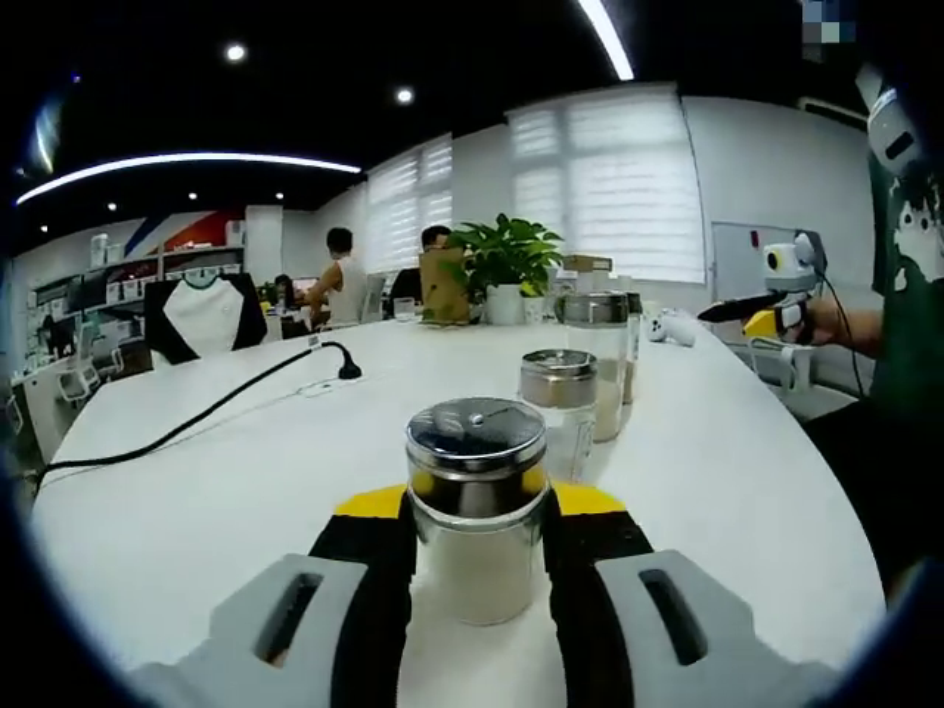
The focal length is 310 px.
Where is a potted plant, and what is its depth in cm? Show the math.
Pixel: (509, 254)
Edge pixels: (457, 229), (544, 294)
Apparent size = √((544 - 457)² + (294 - 229)²) = 109 px
Physical size ≈ 34.7 cm
Distance from the camera = focal length · physical size / apparent size = 310 · 34.7 / 109 = 98.7 cm
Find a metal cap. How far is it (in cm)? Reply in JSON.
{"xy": [558, 376], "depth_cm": 15.2}
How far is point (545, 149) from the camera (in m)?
2.304
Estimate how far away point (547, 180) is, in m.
2.366
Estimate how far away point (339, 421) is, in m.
0.291
